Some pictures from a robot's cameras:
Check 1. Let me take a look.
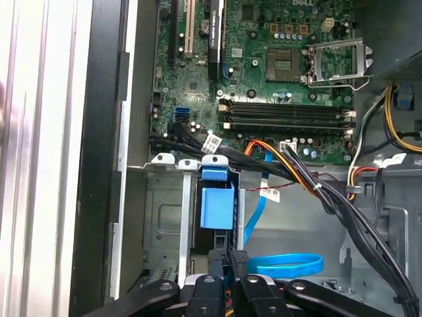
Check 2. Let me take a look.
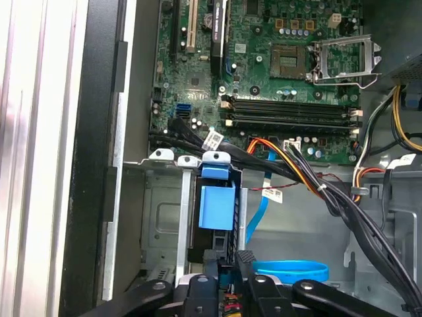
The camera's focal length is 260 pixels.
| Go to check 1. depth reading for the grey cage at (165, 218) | 32.3 centimeters. |
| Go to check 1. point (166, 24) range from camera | 32.5 centimeters. |
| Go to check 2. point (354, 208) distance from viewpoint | 22.9 centimeters. |
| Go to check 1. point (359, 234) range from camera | 21.3 centimeters. |
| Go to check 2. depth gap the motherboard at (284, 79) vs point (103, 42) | 15.9 centimeters. |
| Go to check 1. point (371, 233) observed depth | 22.2 centimeters. |
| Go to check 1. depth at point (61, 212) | 32.9 centimeters. |
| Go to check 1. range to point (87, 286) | 15.2 centimeters. |
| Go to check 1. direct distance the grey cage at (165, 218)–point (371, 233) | 21.8 centimeters. |
